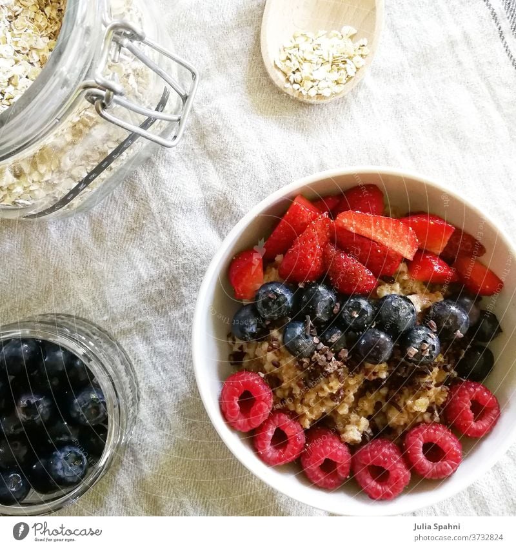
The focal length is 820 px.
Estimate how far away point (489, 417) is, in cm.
31.4
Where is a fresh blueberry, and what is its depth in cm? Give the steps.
Location: (447, 320)
Edge pixels: (428, 310), (467, 330)
Apparent size = √((467 − 428)² + (330 − 310)²) = 44 px
True size ≈ 1.6 cm
Distance from the camera = focal length × true size / apparent size = 820 × 1.6 / 44 = 29.8 cm
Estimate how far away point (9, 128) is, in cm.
28.1
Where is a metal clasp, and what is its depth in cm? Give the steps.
Location: (116, 91)
Edge pixels: (106, 31), (178, 142)
Apparent size = √((178 − 106)² + (142 − 31)²) = 132 px
True size ≈ 4.7 cm
Distance from the camera = focal length × true size / apparent size = 820 × 4.7 / 132 = 29.2 cm
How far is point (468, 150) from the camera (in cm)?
36.3
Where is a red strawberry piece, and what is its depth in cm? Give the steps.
Location: (381, 231)
Edge pixels: (338, 215), (418, 245)
Apparent size = √((418 − 338)² + (245 − 215)²) = 85 px
True size ≈ 3.3 cm
Distance from the camera = focal length × true size / apparent size = 820 × 3.3 / 85 = 31.8 cm
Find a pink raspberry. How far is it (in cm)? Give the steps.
Location: (380, 469)
Edge pixels: (366, 443), (395, 497)
Apparent size = √((395 − 366)² + (497 − 443)²) = 61 px
True size ≈ 2.3 cm
Distance from the camera = focal length × true size / apparent size = 820 × 2.3 / 61 = 30.9 cm
